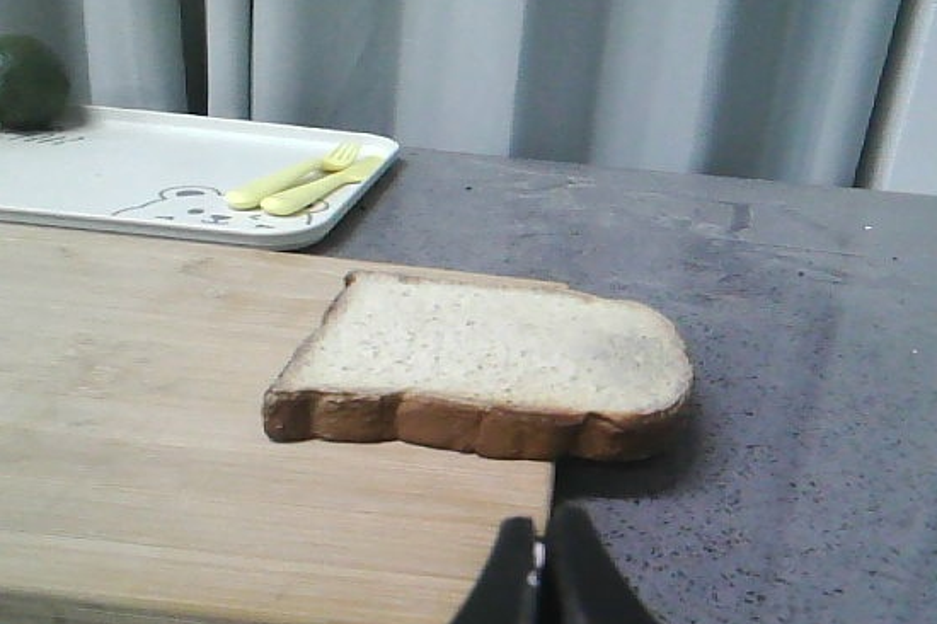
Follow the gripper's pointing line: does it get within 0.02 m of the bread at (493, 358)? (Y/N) N
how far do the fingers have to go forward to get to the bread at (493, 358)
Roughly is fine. Still 18 cm.
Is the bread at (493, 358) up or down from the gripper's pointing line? Move down.
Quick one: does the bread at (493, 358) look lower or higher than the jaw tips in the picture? In the picture, the bread at (493, 358) appears higher than the jaw tips.
